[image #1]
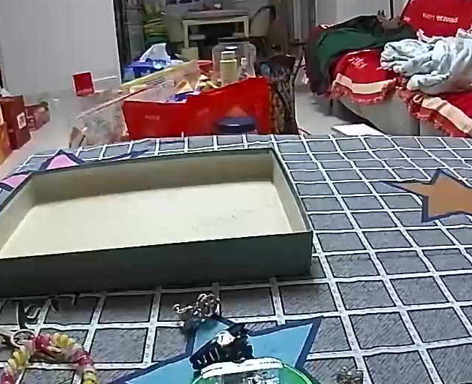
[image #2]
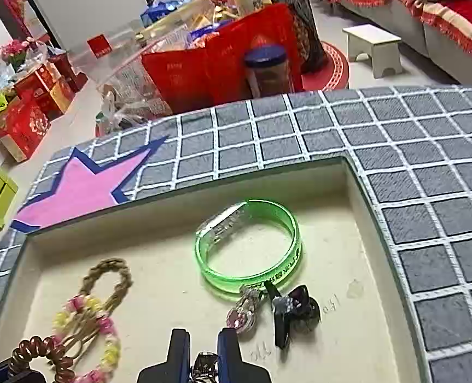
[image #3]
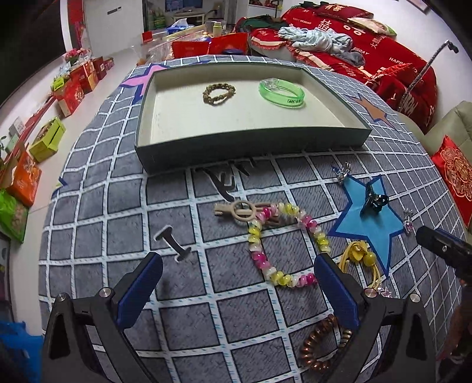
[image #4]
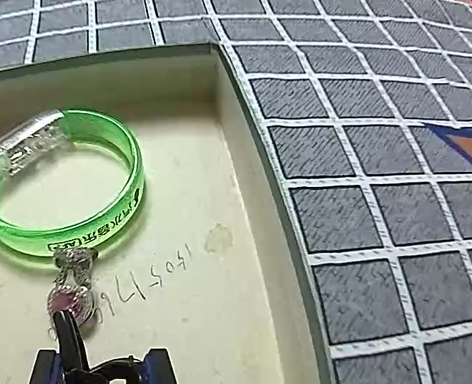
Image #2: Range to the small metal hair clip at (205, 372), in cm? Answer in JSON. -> {"result_cm": 12.4}
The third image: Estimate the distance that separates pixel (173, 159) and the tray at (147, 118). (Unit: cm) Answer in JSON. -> {"result_cm": 8.5}
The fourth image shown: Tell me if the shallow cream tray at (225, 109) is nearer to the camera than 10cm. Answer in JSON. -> {"result": false}
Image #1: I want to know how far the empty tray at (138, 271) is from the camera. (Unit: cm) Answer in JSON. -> {"result_cm": 32.6}
